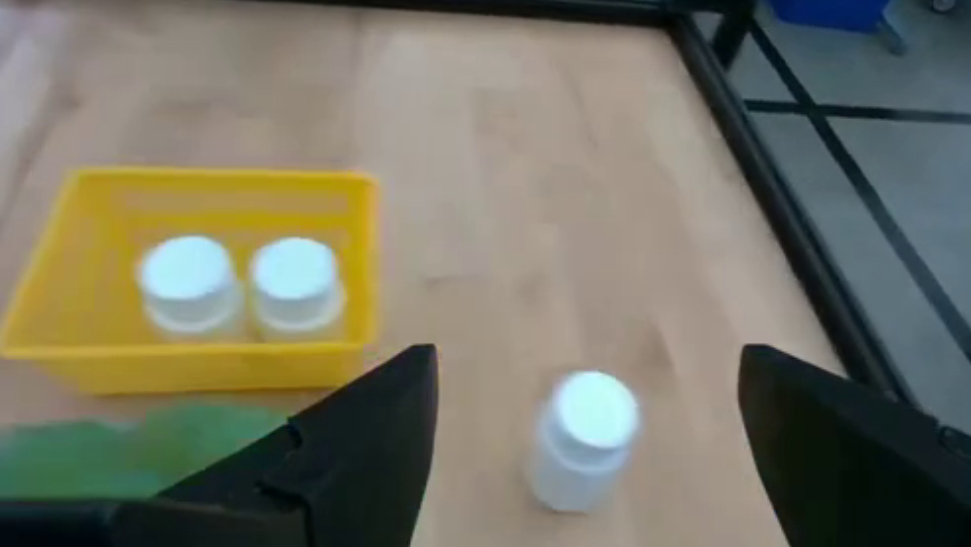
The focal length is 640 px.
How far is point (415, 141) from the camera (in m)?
0.46
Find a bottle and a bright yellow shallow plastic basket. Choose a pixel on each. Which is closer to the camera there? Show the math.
Bottle: at (589, 417), depth ≈ 26.7 cm
Bright yellow shallow plastic basket: at (75, 328), depth ≈ 30.6 cm
Depths: 26.7 < 30.6
Answer: bottle
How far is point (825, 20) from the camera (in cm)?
252.7
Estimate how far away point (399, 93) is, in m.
0.49
